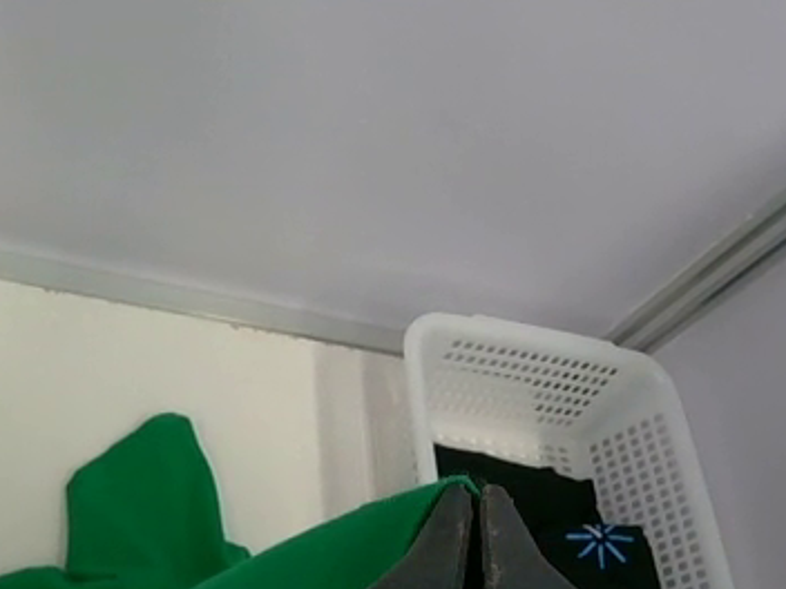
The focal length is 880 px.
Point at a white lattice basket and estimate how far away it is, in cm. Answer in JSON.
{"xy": [537, 396], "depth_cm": 75.3}
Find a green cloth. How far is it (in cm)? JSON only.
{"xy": [155, 578], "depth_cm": 53.0}
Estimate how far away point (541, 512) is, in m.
0.71
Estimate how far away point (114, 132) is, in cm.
52.2
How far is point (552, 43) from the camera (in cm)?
50.9
